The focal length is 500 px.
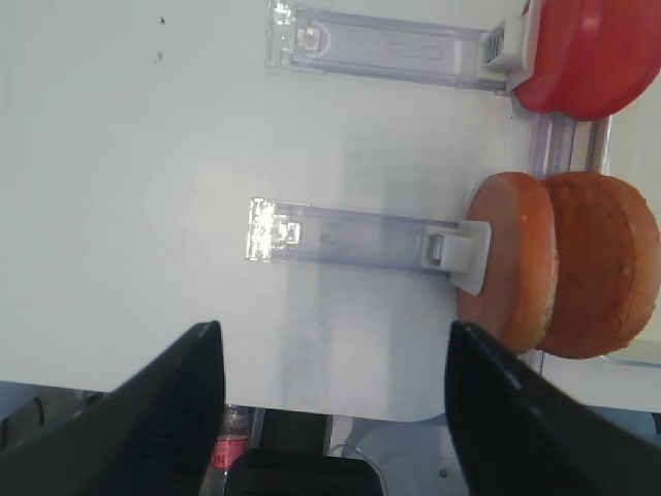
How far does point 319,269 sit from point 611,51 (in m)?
0.193

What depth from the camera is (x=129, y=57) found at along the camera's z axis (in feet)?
0.992

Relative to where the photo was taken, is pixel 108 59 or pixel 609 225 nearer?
pixel 609 225

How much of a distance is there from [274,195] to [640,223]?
0.192 metres

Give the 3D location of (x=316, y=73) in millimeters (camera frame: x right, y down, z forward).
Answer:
(-9, -91, 306)

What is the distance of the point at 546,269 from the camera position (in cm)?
21.6

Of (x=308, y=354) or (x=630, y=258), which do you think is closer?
(x=630, y=258)

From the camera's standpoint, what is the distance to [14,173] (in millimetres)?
305

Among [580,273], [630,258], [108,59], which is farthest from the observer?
[108,59]

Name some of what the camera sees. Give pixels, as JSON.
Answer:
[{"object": "clear plastic holder", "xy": [352, 236]}]

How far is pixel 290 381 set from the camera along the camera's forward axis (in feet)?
1.044

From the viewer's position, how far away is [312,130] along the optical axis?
1.011 feet

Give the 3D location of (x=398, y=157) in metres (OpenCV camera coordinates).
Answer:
(0.041, -0.041, 0.311)

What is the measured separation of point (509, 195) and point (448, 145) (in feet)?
0.272

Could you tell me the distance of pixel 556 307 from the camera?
260 mm

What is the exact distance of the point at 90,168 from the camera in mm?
306

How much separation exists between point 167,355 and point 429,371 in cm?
25.1

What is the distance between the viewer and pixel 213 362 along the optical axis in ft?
0.351
